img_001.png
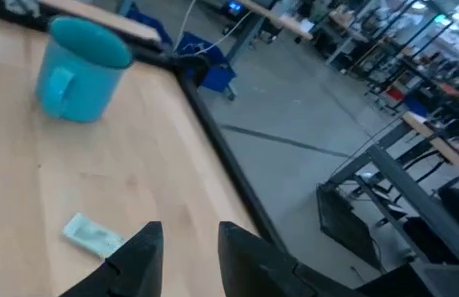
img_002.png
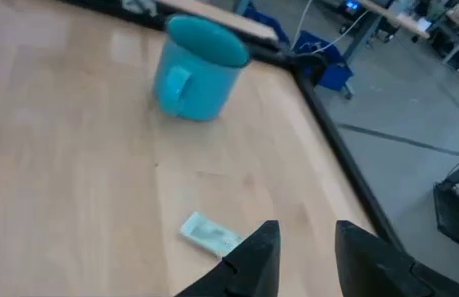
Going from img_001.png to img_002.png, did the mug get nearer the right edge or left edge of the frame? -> Right edge
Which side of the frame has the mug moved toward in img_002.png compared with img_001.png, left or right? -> Right
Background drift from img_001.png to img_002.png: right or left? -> Right
